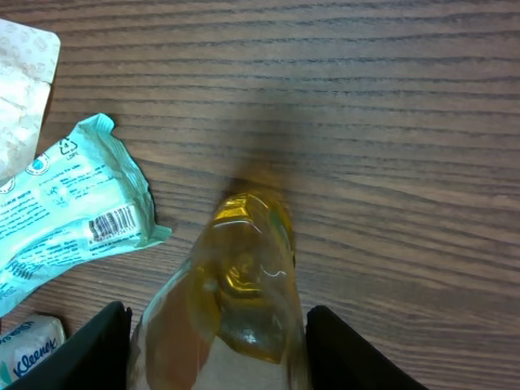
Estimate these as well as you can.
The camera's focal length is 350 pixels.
Question: Is the bottle @ (220, 336)'s center x pixel coordinate greater than the barcode @ (114, 223)'s?
Answer: Yes.

Question: Picture this frame reflected across its horizontal center line. On which side of the teal packet @ (53, 218), left or right, does the bottle @ (220, 336) land?
Answer: Right.

Question: Plotting raw top-origin pixel (x, y) centers on a standard y-up chart, which point sits nearer the chart's top, the bottle @ (220, 336) or the teal packet @ (53, 218)?
Answer: The bottle.

Question: If a point cloud filter discards everything nearer than a cutoff distance, which of the bottle @ (220, 336) or the barcode @ (114, 223) could survive while the other is cut?
Answer: The barcode.

